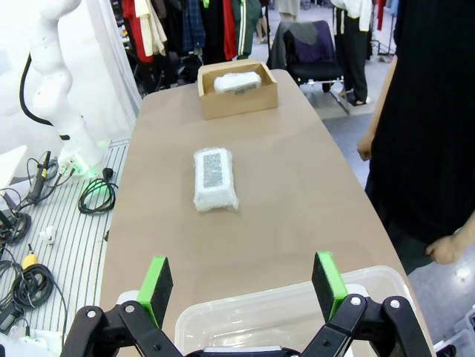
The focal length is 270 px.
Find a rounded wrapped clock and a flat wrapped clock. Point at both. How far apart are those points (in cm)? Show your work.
Rounded wrapped clock: at (237, 82), depth: about 83.7 cm
Flat wrapped clock: at (215, 178), depth: about 57.6 cm
Difference across the image: about 32.2 cm
Depth difference = 83.7 - 57.6 = 26.1 cm
Total distance = sqrt(difference across the image^2 + depth difference^2) = sqrt(32.2^2 + 26.1^2) = 41.4 cm
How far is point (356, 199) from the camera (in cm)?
55.8
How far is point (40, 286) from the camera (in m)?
0.604
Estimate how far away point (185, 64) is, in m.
3.216
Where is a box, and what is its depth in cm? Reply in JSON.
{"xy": [237, 103], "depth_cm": 81.5}
